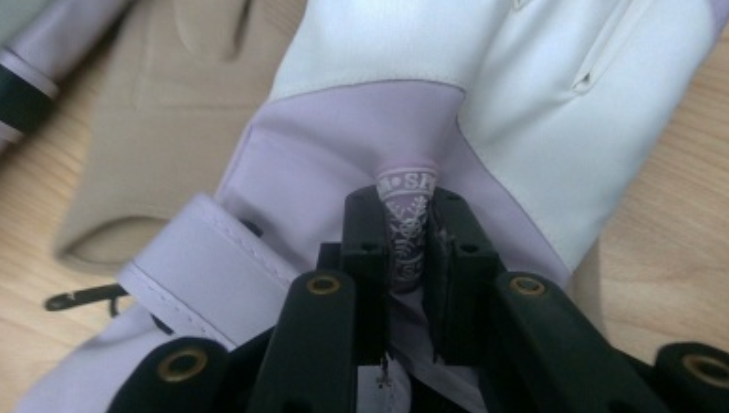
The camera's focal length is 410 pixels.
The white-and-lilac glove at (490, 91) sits 4.3 in from the camera.
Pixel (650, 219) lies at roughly 5.3 in from the camera.
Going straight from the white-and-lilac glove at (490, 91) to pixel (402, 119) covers 1.2 in.
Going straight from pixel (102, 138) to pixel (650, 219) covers 7.8 in.
